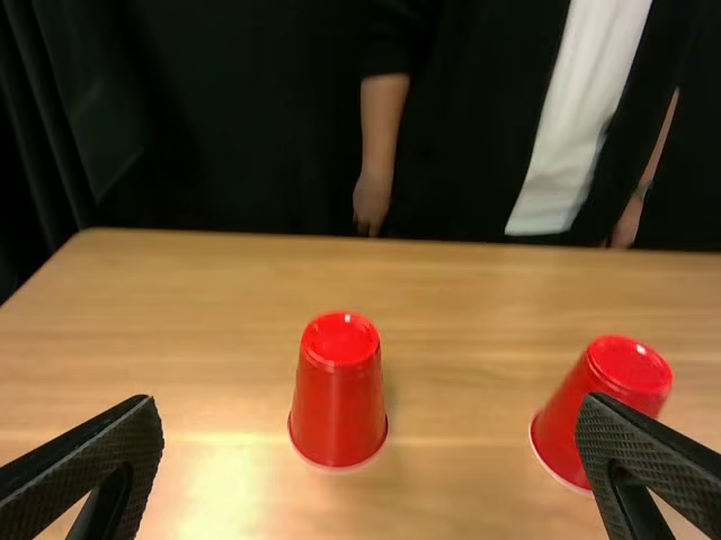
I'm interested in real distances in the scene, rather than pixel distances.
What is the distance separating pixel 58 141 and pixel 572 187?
802 millimetres

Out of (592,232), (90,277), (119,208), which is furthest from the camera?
(592,232)

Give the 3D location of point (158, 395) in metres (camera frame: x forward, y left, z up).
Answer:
(0.426, 0.201, -0.124)

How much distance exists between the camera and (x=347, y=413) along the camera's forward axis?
1.155 feet

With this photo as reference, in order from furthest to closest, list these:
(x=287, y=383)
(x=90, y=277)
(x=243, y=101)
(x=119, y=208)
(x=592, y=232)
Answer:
(x=592, y=232)
(x=119, y=208)
(x=243, y=101)
(x=90, y=277)
(x=287, y=383)

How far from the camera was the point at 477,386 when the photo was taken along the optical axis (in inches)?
18.15

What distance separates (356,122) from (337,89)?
0.057 meters

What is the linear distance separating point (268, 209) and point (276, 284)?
208 mm

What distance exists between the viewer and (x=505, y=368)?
48.5 centimetres

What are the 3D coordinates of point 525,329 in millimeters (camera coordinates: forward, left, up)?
(541, -198, -75)

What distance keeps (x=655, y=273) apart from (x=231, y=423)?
0.634m

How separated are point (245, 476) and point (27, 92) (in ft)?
1.985

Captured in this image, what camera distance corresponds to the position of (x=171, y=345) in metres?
0.480

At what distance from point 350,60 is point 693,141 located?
0.573m

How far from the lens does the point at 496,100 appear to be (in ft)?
2.115

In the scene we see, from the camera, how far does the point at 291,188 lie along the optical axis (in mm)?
729

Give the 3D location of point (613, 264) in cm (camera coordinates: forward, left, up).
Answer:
(67.5, -38.4, 0.5)

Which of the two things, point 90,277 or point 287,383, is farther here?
point 90,277

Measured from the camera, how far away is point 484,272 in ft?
2.082

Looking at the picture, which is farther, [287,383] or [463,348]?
[463,348]

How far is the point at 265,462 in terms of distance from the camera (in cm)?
37.7

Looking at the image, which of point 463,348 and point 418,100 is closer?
point 463,348

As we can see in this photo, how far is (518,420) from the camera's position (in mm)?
430
